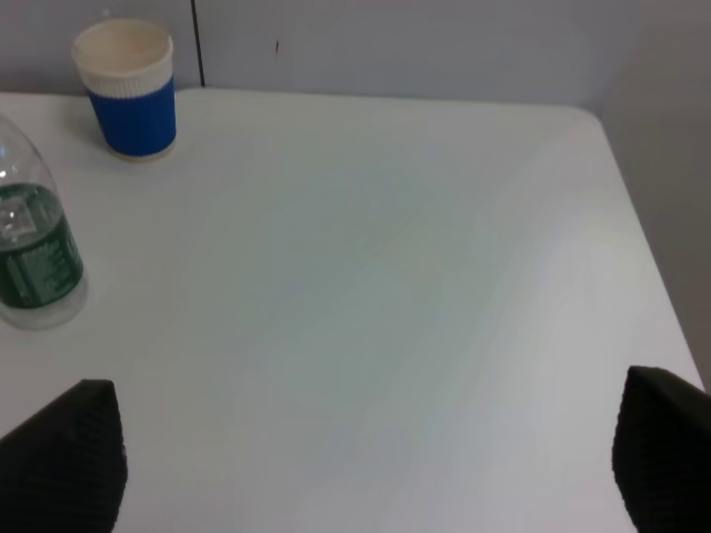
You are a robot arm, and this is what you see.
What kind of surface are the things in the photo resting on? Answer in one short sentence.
They are on a smooth, white tabletop.
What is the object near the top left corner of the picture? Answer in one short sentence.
It is a blue and white cup.
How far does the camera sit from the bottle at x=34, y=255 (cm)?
From the viewpoint of this photo, the bottle at x=34, y=255 is 39.1 centimetres away.
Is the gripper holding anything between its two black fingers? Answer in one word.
No
